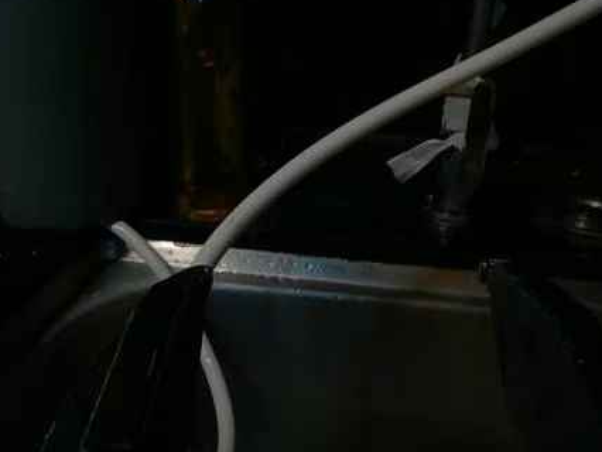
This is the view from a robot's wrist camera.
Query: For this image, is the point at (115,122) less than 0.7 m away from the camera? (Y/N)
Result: Y
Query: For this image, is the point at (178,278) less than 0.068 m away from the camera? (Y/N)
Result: N
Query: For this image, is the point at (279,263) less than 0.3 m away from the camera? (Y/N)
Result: N
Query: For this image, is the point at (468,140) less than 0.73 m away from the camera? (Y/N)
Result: Y
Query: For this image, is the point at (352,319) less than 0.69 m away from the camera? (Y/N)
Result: Y
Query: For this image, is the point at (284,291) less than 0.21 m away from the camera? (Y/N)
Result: N
